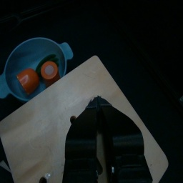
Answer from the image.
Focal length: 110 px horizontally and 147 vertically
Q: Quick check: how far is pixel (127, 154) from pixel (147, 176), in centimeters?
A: approx. 1.4 cm
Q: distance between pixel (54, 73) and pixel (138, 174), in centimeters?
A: approx. 18.3 cm
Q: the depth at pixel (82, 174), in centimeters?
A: approx. 6.6 cm
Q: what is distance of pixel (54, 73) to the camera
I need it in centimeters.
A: approx. 20.7 cm
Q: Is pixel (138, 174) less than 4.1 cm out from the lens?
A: no
